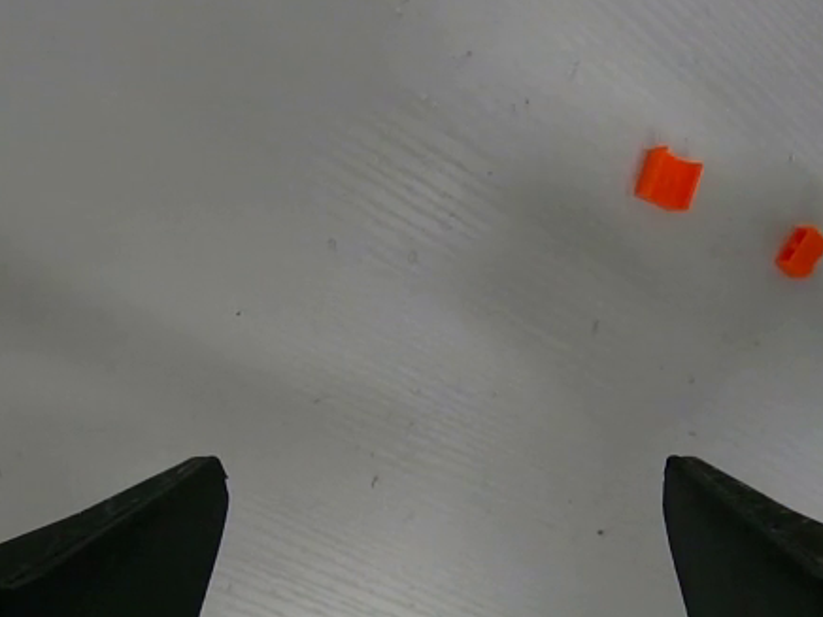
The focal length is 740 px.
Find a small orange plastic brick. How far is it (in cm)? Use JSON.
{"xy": [671, 180], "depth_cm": 23.8}
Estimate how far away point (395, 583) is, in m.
0.241
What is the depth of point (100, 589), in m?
0.101
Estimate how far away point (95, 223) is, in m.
0.194
